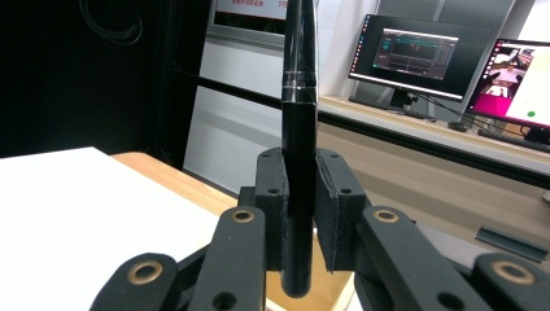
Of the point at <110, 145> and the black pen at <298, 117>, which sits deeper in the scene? the point at <110, 145>
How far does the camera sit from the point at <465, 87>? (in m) 1.393m
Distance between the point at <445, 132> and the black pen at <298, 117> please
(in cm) 118.2cm
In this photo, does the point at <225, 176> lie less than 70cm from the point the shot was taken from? no
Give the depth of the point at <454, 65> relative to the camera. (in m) 1.403m
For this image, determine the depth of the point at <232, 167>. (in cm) 164.6cm
